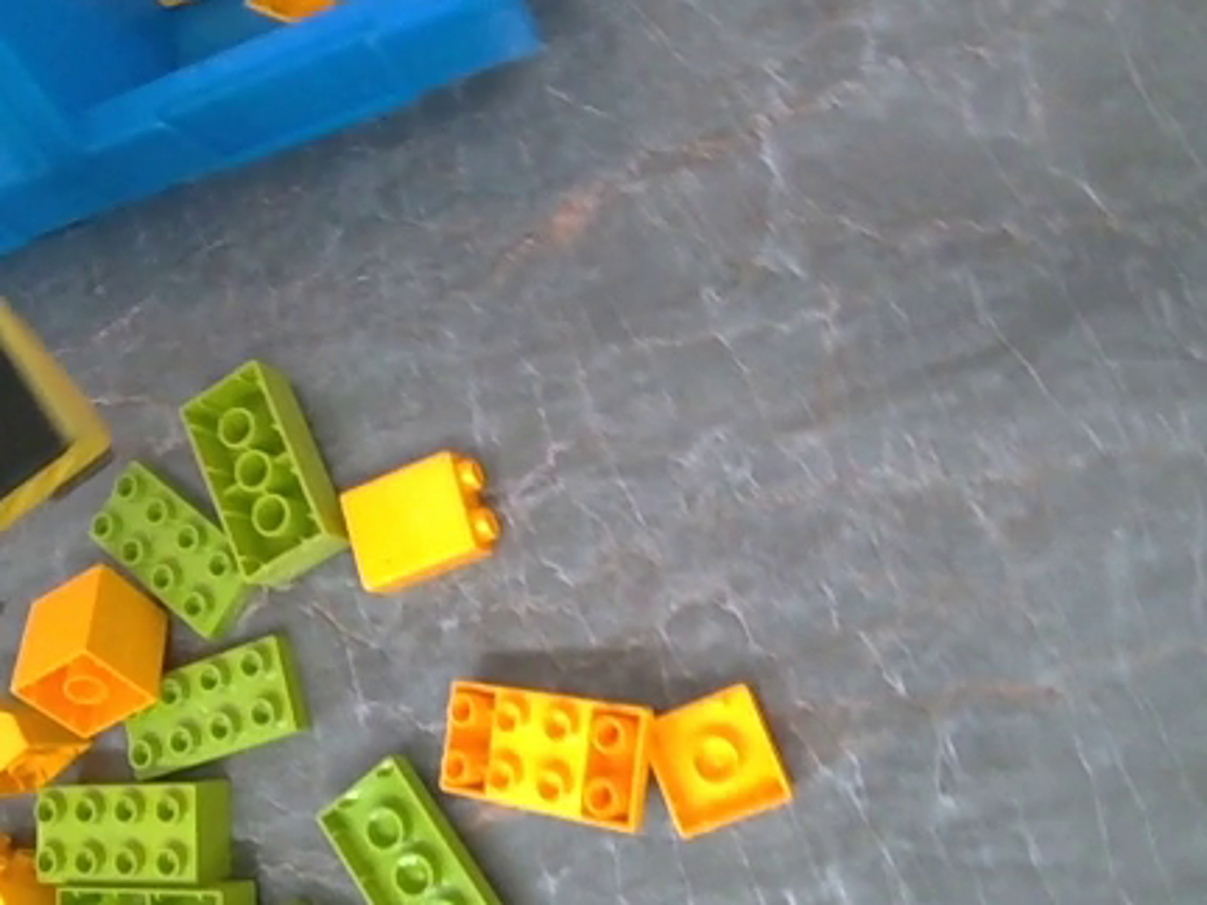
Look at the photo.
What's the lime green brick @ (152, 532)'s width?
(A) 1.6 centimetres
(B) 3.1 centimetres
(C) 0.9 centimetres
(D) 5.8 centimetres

(B) 3.1 centimetres

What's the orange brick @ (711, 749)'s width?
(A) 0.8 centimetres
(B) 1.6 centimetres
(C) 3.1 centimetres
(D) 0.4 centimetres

(C) 3.1 centimetres

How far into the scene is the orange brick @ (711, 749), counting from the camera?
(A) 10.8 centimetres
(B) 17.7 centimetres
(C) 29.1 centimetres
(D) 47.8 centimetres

(C) 29.1 centimetres

